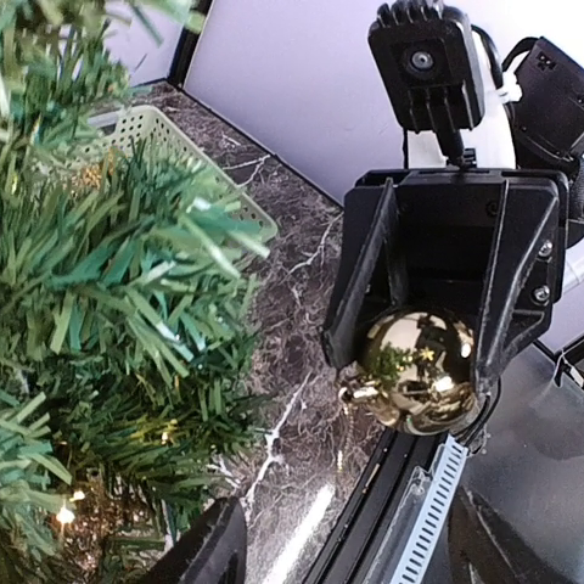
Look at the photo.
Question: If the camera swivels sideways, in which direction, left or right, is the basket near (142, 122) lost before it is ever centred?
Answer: Right.

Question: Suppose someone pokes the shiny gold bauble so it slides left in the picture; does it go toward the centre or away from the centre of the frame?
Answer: Toward the centre.

